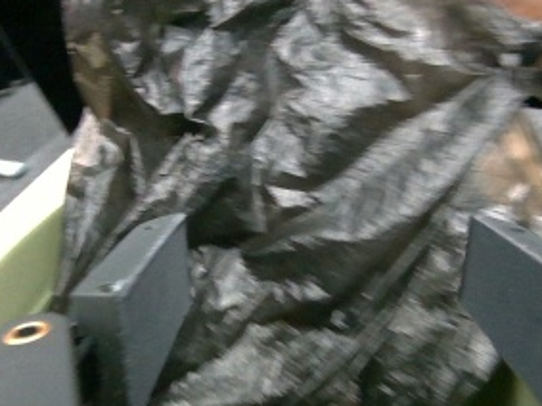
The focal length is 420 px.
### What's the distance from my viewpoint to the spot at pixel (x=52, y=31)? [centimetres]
~146 cm.

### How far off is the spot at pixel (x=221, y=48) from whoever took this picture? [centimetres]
~15 cm.

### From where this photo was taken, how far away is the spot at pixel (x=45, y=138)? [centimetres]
~199 cm.

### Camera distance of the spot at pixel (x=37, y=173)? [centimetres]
~179 cm.

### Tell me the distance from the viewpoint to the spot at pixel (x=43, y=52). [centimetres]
~145 cm.

